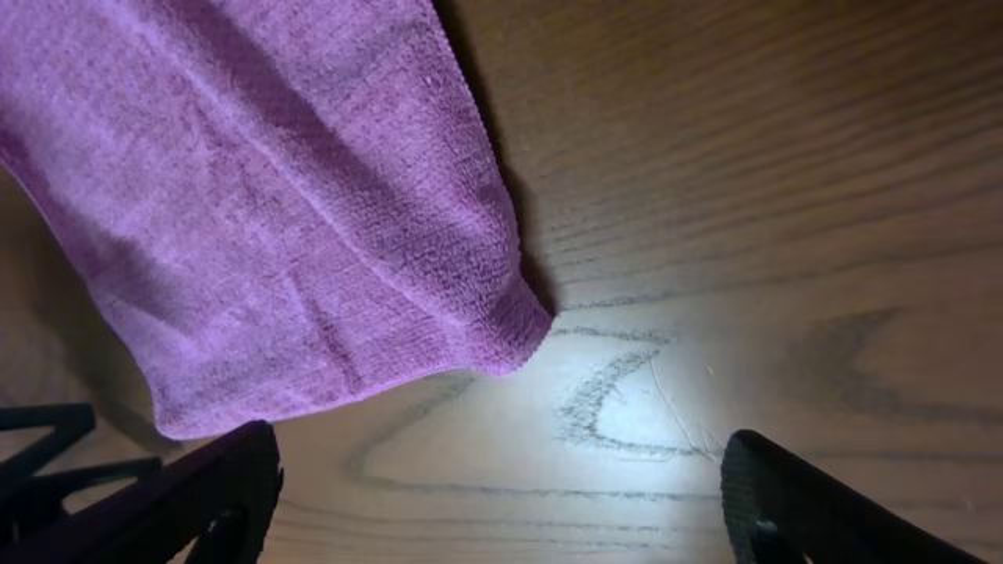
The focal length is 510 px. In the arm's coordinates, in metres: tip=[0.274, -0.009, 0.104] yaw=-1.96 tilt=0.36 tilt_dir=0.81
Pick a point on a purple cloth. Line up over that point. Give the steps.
Purple cloth: at (370, 290)
Going straight down, the gripper lands at: (595, 286)
Offset right in the image ≈ -0.101 m
Offset up in the image ≈ -0.014 m
Image right, in the arm's axes = (cos(yaw), sin(yaw)) = (cos(-1.96), sin(-1.96)) = (-0.379, -0.925)
Image up, in the arm's axes = (-sin(yaw), cos(yaw)) = (0.925, -0.379)
Move = offset right × image right + offset up × image up = -0.101 × (-0.379, -0.925) + (-0.014) × (0.925, -0.379) = (0.025, 0.099) m
Goal = tip + move = (0.274, -0.009) + (0.025, 0.099) = (0.299, 0.090) m
Distance to move = √(0.025² + 0.099²) = 0.102 m
Lined up already (within 0.02 m)? 0.102 ≥ 0.02, so no
